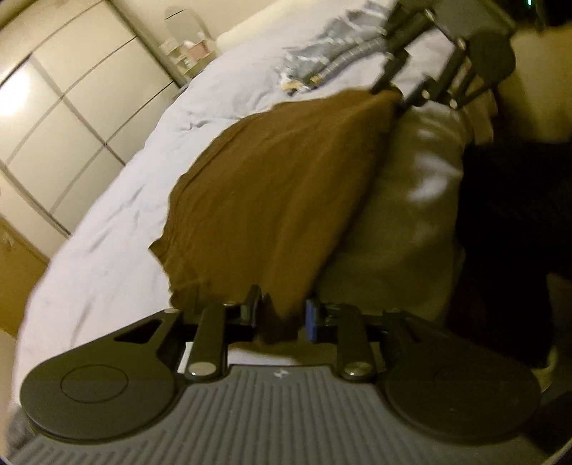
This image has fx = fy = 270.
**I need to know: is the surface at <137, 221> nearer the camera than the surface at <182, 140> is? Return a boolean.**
true

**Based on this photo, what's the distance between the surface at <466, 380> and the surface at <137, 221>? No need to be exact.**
My estimate is 607 mm.

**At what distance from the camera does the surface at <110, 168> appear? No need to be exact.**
I'd estimate 1986 mm.

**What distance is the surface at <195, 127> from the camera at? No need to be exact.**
Maybe 778 mm.

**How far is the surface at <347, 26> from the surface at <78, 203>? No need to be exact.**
Estimated: 2320 mm.

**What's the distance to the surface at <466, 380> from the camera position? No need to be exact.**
Approximately 46 mm.

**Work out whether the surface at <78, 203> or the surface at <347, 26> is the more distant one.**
The surface at <78, 203> sits farther back.

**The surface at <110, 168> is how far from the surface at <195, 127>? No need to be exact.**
It's about 1775 mm.

